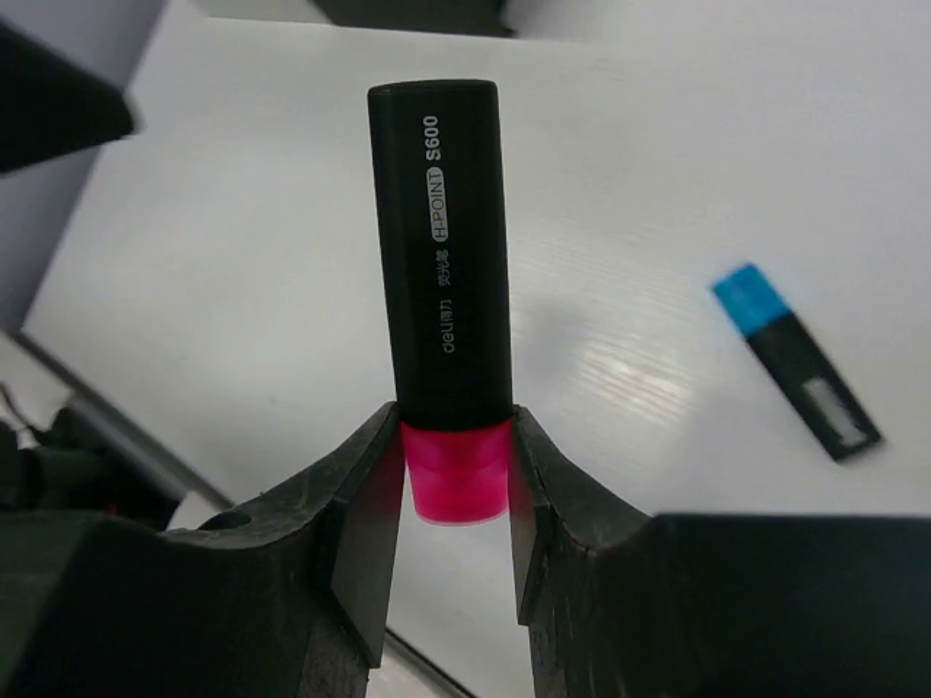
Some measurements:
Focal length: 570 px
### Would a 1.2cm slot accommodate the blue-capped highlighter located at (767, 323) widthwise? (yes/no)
No

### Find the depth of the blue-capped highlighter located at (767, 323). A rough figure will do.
28cm

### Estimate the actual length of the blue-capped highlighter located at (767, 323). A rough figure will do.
10cm

